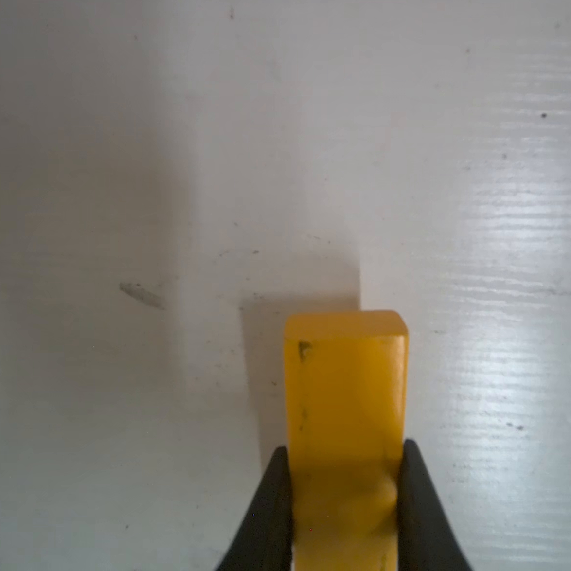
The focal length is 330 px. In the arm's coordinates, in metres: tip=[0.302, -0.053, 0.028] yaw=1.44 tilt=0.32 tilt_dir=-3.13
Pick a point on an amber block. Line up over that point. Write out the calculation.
Amber block: pixel (346, 387)
Spot straight below the gripper: (335, 460)
Error right in the picture ≈ 0.002 m
Error up in the picture ≈ 0.028 m
Picture right, in the arm's axes = (cos(yaw), sin(yaw)) = (cos(1.44), sin(1.44)) = (0.130, 0.991)
Picture up, in the arm's axes = (-sin(yaw), cos(yaw)) = (-0.991, 0.130)
Move = error right · picture right + error up · picture up = 0.002 · (0.130, 0.991) + 0.028 · (-0.991, 0.130) = (-0.027, 0.006) m
Target = tip + move = (0.302, -0.053) + (-0.027, 0.006) = (0.275, -0.047) m
Length of the move = √((-0.027)² + 0.006²) = 0.028 m
Lined up before the move (within 0.02 m)? 0.028 ≥ 0.02, so no
